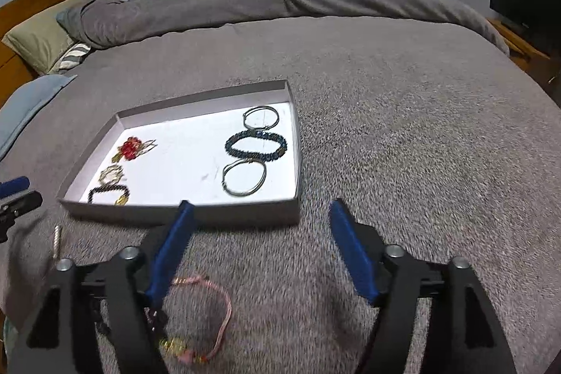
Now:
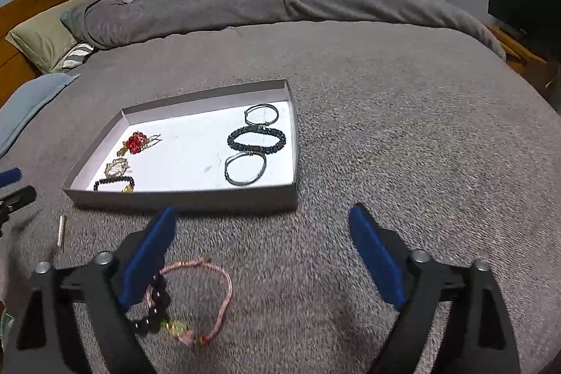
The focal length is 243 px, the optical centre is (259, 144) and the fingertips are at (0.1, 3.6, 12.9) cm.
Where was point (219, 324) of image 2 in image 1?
[218, 344]
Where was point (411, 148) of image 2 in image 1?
[420, 154]
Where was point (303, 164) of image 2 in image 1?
[305, 173]
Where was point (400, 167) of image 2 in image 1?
[408, 175]
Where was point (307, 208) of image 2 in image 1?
[310, 222]
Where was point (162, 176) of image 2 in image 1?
[158, 185]
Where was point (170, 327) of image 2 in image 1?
[168, 345]
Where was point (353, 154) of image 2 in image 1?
[358, 161]
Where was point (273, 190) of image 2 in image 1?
[274, 202]
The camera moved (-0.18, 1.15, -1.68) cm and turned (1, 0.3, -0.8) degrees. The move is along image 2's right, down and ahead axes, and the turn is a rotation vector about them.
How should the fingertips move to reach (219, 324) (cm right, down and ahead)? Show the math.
In image 1: (218, 344)
Lens distortion: too large to triangulate
Depth ≈ 14.3 cm
Right of the camera ≈ -3.0 cm
Down from the camera ≈ 13.5 cm
Offset = (right, down, depth) - fingertips = (-3.0, 13.5, 14.3) - (0.1, 3.6, 12.9) = (-3.1, 9.9, 1.4) cm
Between the fingers? no
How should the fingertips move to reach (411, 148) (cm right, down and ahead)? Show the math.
In image 1: (420, 154)
Lens distortion: too large to triangulate
Depth ≈ 23.6 cm
Right of the camera ≈ 17.3 cm
Down from the camera ≈ 0.5 cm
Offset = (right, down, depth) - fingertips = (17.3, 0.5, 23.6) - (0.1, 3.6, 12.9) = (17.2, -3.1, 10.7) cm
Between the fingers? no
